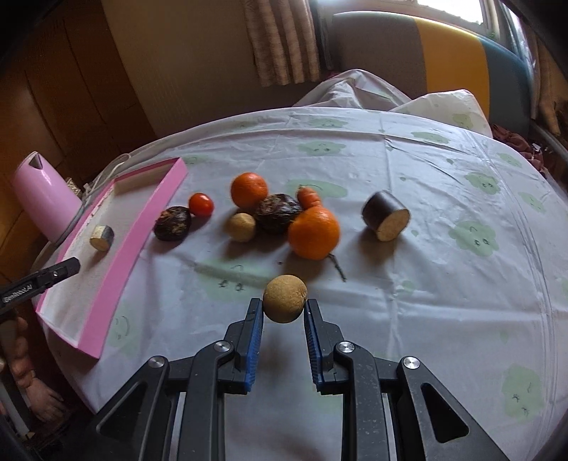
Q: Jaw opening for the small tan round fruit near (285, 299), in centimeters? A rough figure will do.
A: ~2 cm
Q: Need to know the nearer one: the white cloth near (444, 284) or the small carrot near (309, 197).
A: the white cloth
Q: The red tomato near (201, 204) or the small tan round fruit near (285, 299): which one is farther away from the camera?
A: the red tomato
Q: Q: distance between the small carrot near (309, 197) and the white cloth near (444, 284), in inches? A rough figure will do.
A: ~5 in
